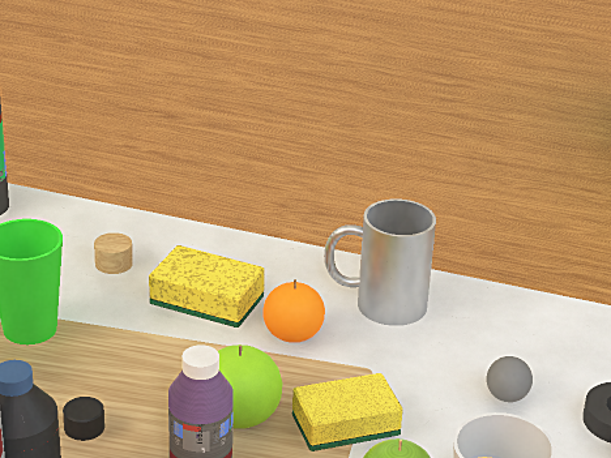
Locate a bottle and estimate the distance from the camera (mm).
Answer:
(29, 446), 1144 mm

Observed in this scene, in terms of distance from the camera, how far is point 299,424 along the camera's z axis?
130.1 centimetres

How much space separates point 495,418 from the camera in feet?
3.845

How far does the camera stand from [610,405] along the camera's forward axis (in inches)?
52.70

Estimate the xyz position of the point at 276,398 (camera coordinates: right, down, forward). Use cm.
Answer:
(-2.6, 14.9, 128.1)

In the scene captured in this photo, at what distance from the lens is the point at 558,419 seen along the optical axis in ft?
4.364

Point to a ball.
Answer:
(509,379)

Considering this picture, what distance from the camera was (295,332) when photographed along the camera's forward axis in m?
1.387

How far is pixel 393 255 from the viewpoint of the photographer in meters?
1.403

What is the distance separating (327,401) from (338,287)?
0.755 ft

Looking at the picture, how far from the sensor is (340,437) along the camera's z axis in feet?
4.198

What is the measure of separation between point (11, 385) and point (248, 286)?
356 mm

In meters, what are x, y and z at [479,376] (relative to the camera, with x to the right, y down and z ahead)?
(0.166, 0.140, 1.381)

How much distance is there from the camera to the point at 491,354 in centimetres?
141.2

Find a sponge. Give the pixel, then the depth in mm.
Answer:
(346, 411), 1278 mm
